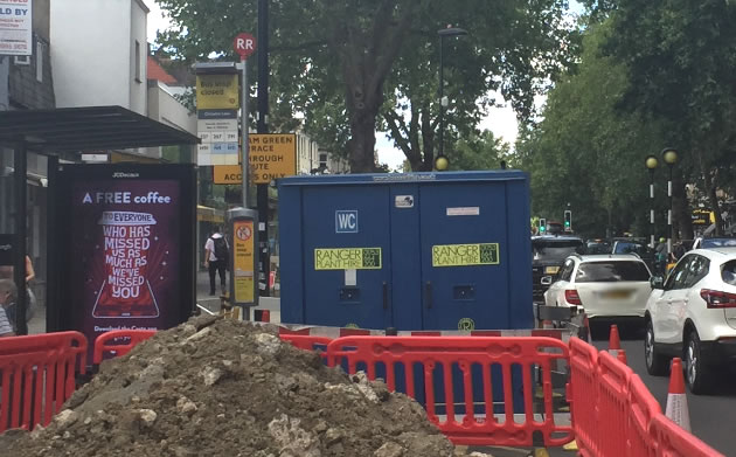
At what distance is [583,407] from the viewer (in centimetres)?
652

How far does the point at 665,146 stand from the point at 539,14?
11.9m

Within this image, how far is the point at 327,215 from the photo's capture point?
29.6 ft

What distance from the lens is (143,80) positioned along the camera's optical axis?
3506 cm

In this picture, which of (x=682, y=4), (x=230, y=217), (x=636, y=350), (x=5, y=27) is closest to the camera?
(x=230, y=217)

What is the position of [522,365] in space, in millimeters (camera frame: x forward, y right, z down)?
(7203, 1099, 971)

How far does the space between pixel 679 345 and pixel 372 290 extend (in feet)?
14.7

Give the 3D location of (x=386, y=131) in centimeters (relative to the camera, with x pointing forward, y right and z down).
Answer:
(4647, 83, -444)

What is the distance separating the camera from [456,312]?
889cm

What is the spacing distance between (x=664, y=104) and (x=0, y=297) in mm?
19201

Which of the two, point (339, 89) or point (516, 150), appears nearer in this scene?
point (339, 89)

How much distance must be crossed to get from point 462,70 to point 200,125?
18.4 metres

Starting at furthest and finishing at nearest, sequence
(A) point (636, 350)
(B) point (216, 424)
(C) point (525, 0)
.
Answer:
(C) point (525, 0)
(A) point (636, 350)
(B) point (216, 424)

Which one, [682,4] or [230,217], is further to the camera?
[682,4]

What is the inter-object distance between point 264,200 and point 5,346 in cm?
981

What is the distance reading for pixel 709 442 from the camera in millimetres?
8469

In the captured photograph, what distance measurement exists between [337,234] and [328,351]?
1923 mm

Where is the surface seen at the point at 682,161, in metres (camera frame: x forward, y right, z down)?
(43.53, 13.51, -2.86)

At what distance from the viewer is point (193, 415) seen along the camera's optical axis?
5.18 meters

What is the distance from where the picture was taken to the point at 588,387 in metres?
6.29

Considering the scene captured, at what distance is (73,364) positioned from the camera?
7484 millimetres

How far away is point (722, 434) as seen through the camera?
880 cm

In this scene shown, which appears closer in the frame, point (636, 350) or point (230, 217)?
point (230, 217)
